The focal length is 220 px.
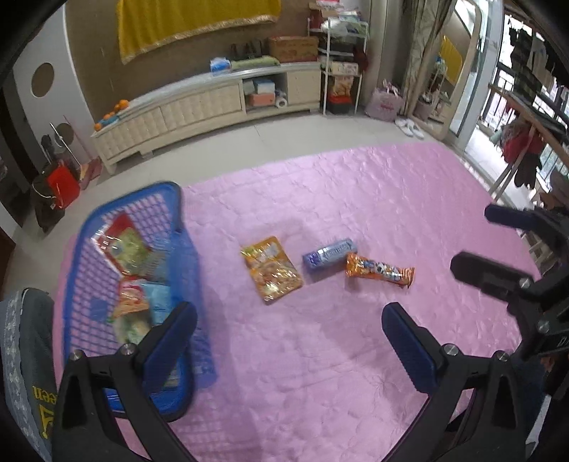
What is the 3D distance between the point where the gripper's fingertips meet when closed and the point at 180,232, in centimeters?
13.6

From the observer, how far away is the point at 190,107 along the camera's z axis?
1.13m

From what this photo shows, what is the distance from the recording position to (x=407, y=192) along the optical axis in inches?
15.56

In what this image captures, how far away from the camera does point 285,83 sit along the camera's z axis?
1.25m

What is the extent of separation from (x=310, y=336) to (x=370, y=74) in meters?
1.81

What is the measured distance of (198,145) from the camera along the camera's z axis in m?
1.28

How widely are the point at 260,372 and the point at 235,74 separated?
4.898ft

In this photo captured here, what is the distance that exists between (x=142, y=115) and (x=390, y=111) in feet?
5.98

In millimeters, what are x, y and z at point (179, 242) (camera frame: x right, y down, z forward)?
(-106, 4, 193)

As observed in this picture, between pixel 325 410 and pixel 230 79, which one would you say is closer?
pixel 325 410

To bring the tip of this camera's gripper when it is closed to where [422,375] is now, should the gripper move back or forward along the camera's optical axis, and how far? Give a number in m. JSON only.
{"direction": "back", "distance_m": 0.071}

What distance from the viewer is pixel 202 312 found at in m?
0.27

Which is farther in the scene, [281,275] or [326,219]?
[326,219]

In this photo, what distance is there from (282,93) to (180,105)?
0.72 meters

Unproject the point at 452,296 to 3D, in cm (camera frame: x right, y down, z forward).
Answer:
(26.6, 9.3, 26.9)

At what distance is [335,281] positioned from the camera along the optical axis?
0.29 m

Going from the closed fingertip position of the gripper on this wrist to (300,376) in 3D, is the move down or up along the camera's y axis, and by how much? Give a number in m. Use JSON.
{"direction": "down", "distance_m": 0.131}

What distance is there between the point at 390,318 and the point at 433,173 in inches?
19.86

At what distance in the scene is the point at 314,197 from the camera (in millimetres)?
386

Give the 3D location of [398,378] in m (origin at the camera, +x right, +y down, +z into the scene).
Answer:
(0.142, 0.181, 0.212)

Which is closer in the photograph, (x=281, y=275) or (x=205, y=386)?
(x=205, y=386)

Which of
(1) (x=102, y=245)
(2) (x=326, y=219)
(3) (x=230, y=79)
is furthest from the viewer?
(3) (x=230, y=79)

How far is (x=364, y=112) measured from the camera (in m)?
1.52

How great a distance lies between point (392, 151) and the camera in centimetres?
47.8

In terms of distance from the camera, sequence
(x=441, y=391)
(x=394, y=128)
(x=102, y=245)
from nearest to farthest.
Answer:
1. (x=441, y=391)
2. (x=102, y=245)
3. (x=394, y=128)

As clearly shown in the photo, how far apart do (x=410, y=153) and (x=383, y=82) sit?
139.6cm

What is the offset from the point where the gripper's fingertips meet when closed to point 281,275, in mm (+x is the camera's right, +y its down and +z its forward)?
(-9, 17, 167)
